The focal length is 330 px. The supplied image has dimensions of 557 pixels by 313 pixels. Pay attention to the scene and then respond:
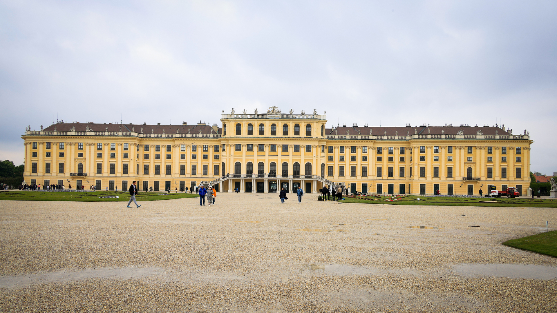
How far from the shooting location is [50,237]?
12.1 metres

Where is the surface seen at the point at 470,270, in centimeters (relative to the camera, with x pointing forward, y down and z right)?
(841, 290, 490)

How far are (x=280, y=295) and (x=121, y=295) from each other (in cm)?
315

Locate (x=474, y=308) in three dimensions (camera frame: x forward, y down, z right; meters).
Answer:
(6.06, 2.80, 3.61)

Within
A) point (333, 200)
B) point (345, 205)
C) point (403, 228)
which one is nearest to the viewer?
point (403, 228)

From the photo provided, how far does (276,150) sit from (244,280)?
6295 cm

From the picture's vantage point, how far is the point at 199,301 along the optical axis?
6234 millimetres

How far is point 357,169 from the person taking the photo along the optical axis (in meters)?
72.4

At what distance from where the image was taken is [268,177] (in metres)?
67.2

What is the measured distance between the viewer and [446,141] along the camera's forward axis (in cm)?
7006

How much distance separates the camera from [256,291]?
673 cm

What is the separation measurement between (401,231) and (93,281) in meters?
11.9

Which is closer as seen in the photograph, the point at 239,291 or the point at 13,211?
the point at 239,291

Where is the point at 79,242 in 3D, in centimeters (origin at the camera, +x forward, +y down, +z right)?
(1123, 292, -676)

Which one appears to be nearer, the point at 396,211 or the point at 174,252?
the point at 174,252

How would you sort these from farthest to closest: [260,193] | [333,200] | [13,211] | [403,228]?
[260,193] > [333,200] > [13,211] > [403,228]

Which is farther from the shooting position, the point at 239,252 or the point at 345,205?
the point at 345,205

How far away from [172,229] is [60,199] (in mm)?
24637

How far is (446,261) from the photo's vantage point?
917cm

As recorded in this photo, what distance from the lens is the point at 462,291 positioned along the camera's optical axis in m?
6.89

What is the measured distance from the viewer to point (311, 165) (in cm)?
6981

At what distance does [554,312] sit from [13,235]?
16071mm

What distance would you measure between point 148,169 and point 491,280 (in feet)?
244
